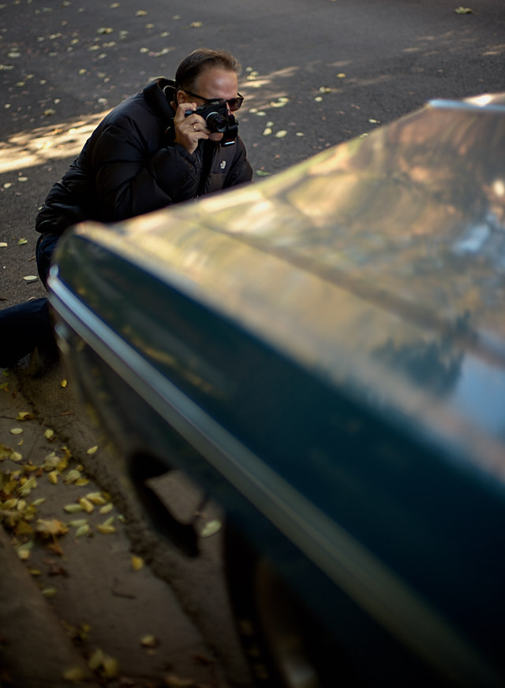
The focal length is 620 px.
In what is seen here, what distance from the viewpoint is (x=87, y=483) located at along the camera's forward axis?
2562 millimetres

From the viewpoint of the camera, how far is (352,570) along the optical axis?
102 cm

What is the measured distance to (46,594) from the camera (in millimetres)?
2137

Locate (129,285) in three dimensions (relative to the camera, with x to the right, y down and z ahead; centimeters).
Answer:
(-30, -14, 153)

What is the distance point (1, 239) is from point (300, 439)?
3909 mm

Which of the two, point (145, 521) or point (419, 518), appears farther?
point (145, 521)

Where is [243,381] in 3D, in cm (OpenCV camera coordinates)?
(-2, 7, 122)

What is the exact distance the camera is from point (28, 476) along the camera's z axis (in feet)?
8.55

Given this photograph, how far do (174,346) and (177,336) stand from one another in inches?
0.9

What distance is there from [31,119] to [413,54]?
13.9 ft

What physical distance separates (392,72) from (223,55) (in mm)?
4346

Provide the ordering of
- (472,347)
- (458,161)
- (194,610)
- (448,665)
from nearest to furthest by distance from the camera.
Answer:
(448,665) < (472,347) < (458,161) < (194,610)

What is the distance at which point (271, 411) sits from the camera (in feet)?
3.85

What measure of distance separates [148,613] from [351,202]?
58.2 inches

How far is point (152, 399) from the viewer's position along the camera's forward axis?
4.80ft

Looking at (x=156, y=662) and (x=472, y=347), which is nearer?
(x=472, y=347)

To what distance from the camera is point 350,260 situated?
1346 mm

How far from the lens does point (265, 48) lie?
25.3ft

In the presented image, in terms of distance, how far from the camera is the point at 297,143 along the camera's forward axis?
531 centimetres

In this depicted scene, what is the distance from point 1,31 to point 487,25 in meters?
7.61

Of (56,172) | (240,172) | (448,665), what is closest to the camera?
(448,665)

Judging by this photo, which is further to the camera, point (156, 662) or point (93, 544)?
point (93, 544)

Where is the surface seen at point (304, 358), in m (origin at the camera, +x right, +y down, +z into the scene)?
(0.10, 0.03, 1.15)
